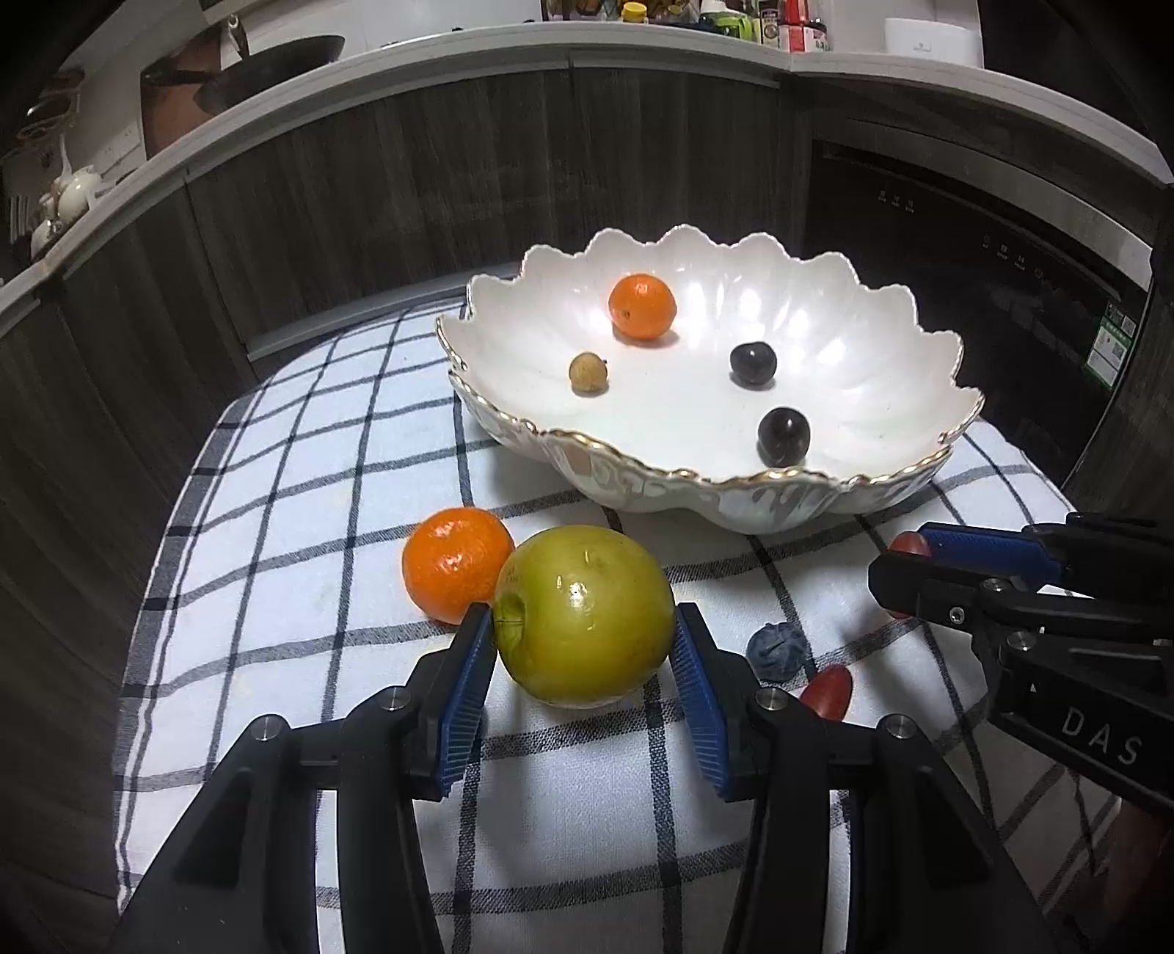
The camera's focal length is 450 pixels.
**If a robot asked for the rightmost of the green apple at (x=585, y=614) and the dark cherry at (x=784, y=432) picked the green apple at (x=585, y=614), did it make a mistake?
A. yes B. no**
A

**With image rows numbered from the top starting at zero, is the row number of the green apple at (x=585, y=614) larger than that of the dark cherry at (x=784, y=432)?
A. yes B. no**
A

**Which direction, left or right from the camera's perspective, does the dark cherry at (x=784, y=432) travel if someone pushes it directly toward the orange at (x=454, y=555)?
A. right B. left**
B

